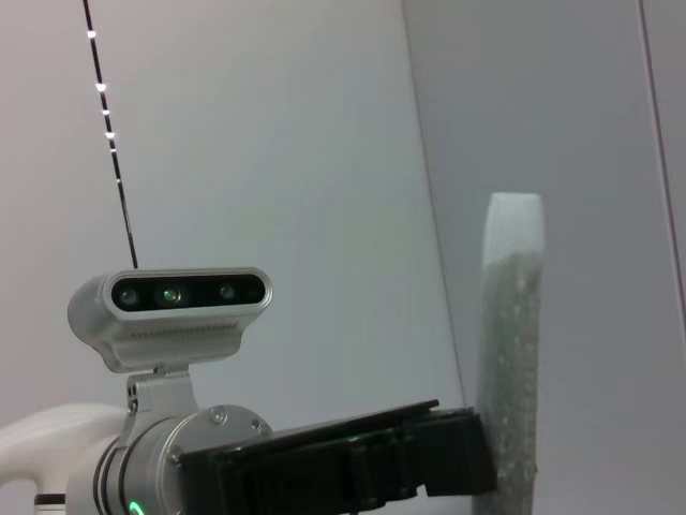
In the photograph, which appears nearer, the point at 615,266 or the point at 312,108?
the point at 615,266

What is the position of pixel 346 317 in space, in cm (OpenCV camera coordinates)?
(-0.4, 7.0, 78.9)

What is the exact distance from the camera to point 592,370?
0.555m

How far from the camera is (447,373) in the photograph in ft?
2.712

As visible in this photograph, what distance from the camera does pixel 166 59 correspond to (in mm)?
725

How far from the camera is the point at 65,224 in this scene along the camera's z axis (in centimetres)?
69.7

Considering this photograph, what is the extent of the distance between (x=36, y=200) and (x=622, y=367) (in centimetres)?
58.9

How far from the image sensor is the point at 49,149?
69.1 centimetres

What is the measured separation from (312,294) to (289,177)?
0.142 meters

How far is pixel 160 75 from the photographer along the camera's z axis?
0.723 m

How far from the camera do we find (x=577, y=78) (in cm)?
51.4

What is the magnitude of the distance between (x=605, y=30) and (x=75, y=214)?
54.1 centimetres

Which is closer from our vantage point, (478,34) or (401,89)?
(478,34)

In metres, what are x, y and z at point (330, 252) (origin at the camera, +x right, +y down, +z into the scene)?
(-0.024, -0.008, 0.782)

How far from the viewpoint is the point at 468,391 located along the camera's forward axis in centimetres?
81.5

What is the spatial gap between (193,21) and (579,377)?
551 millimetres

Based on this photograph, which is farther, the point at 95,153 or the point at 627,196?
the point at 95,153
